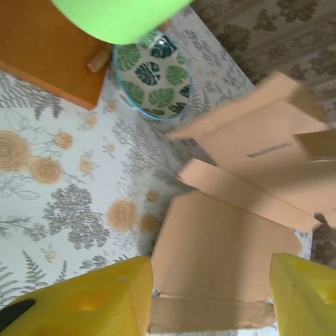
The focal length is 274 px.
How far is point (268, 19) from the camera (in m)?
0.50
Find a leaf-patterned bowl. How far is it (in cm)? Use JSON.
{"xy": [152, 77], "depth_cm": 39.8}
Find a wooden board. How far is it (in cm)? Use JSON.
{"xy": [40, 45], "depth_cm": 28.4}
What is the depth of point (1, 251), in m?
0.26
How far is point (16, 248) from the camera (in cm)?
26.7
